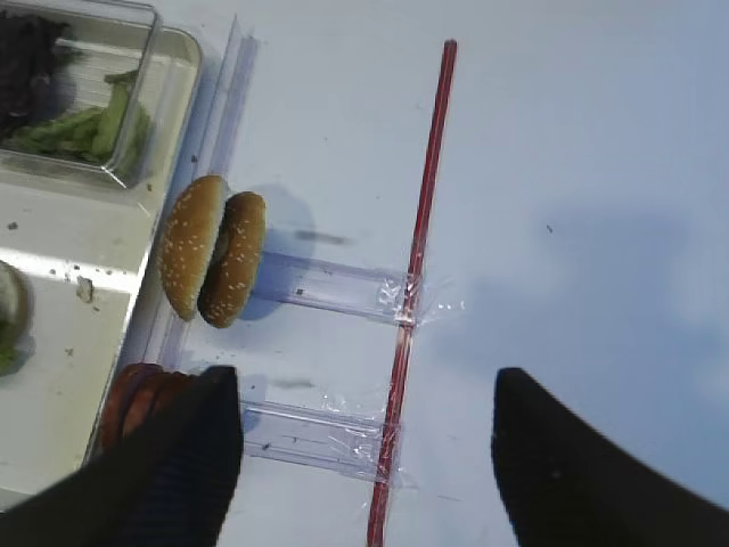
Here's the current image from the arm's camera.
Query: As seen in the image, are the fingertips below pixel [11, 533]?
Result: No.
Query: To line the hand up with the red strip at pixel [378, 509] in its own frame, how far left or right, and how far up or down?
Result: Shift 0.009 m to the right and 0.225 m down.
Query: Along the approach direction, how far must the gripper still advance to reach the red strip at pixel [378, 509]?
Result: Roughly 0.190 m ahead of the tips.
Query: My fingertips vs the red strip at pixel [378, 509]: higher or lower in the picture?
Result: The fingertips are higher in the picture.
